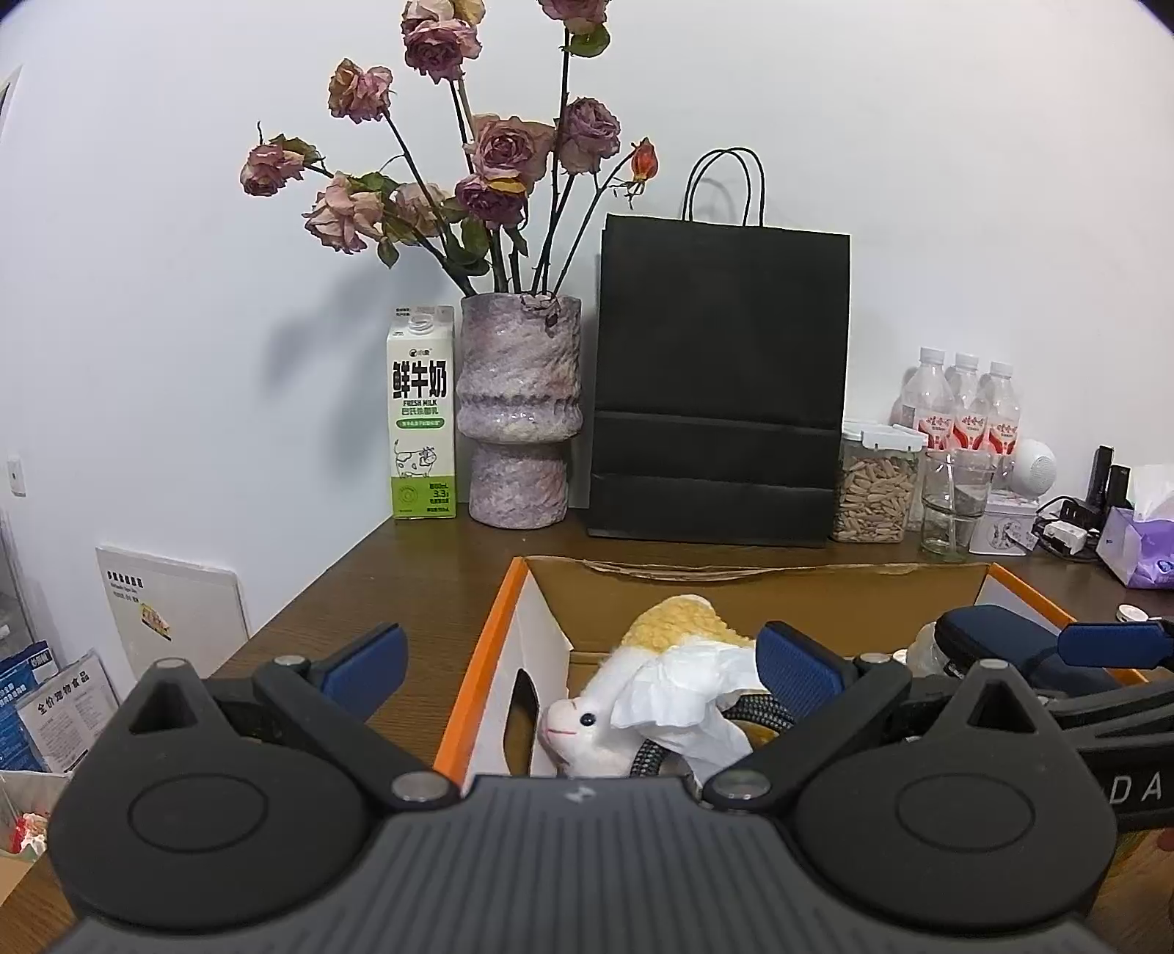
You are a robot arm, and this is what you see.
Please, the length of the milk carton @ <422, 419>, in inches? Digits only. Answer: 9.1
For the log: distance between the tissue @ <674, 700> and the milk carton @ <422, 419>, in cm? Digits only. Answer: 45.9
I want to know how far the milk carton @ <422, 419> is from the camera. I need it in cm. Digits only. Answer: 56.4
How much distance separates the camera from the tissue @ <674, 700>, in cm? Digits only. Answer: 18.2
